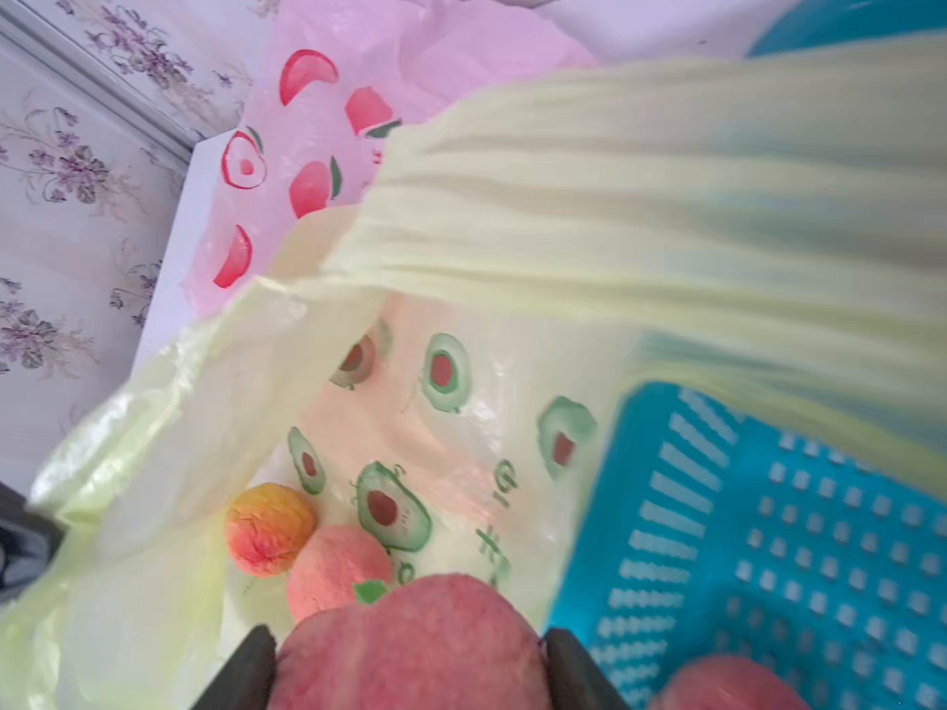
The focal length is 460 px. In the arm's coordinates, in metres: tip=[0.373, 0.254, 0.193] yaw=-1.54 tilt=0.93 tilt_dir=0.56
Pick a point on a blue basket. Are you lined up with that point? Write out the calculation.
Blue basket: pixel (749, 547)
Going straight down, the gripper lands at: (411, 654)
Gap right in the picture ≈ 0.065 m
Gap up in the picture ≈ 0.020 m
Picture right, in the arm's axes = (cos(yaw), sin(yaw)) = (cos(-1.54), sin(-1.54)) = (0.031, -1.000)
Picture up, in the arm's axes = (-sin(yaw), cos(yaw)) = (1.000, 0.031)
Move = gap right * picture right + gap up * picture up = 0.065 * (0.031, -1.000) + 0.020 * (1.000, 0.031) = (0.022, -0.064) m
New position = tip + move = (0.373, 0.254) + (0.022, -0.064) = (0.395, 0.190) m
Length of the move = sqrt(0.022^2 + (-0.064)^2) = 0.068 m
Lined up (within 0.02 m)? 0.068 >= 0.02, so no
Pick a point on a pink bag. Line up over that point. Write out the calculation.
Pink bag: pixel (360, 93)
Going straight down, the gripper lands at: (411, 654)
Gap right in the picture ≈ -0.150 m
Gap up in the picture ≈ 0.369 m
Picture right, in the arm's axes = (cos(yaw), sin(yaw)) = (cos(-1.54), sin(-1.54)) = (0.031, -1.000)
Picture up, in the arm's axes = (-sin(yaw), cos(yaw)) = (1.000, 0.031)
Move = gap right * picture right + gap up * picture up = -0.150 * (0.031, -1.000) + 0.369 * (1.000, 0.031) = (0.364, 0.161) m
New position = tip + move = (0.373, 0.254) + (0.364, 0.161) = (0.737, 0.415) m
Length of the move = sqrt(0.364^2 + 0.161^2) = 0.398 m
Lined up before moving (within 0.02 m)? 0.398 >= 0.02, so no
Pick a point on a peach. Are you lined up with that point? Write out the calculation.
Peach: pixel (270, 519)
Going straight down, the gripper lands at: (411, 654)
Gap right in the picture ≈ -0.220 m
Gap up in the picture ≈ 0.036 m
Picture right, in the arm's axes = (cos(yaw), sin(yaw)) = (cos(-1.54), sin(-1.54)) = (0.031, -1.000)
Picture up, in the arm's axes = (-sin(yaw), cos(yaw)) = (1.000, 0.031)
Move = gap right * picture right + gap up * picture up = -0.220 * (0.031, -1.000) + 0.036 * (1.000, 0.031) = (0.029, 0.221) m
New position = tip + move = (0.373, 0.254) + (0.029, 0.221) = (0.402, 0.475) m
Length of the move = sqrt(0.029^2 + 0.221^2) = 0.223 m
Lined up (within 0.02 m)? 0.223 >= 0.02, so no
